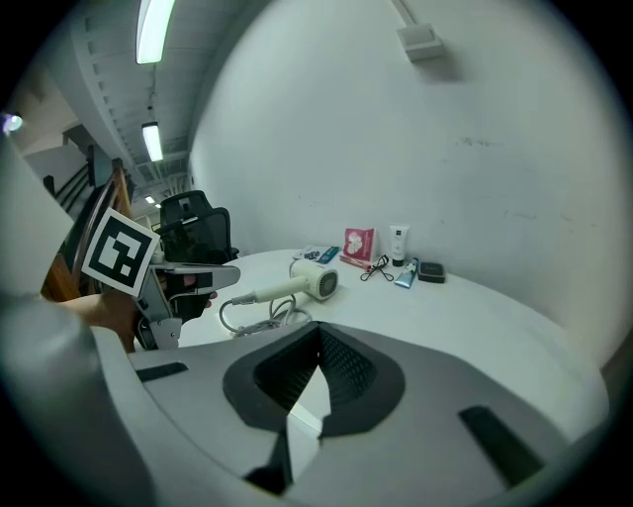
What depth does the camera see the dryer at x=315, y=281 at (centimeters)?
About 30.1 cm from the camera.
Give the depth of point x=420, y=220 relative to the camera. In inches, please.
12.9 in or so.
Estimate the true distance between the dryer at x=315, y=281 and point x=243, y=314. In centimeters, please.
Close to 18.8 cm.
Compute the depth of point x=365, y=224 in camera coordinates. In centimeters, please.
About 44.2 cm from the camera.
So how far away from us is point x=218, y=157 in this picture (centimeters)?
Estimated at 102.4 cm.
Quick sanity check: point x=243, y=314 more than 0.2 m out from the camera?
yes
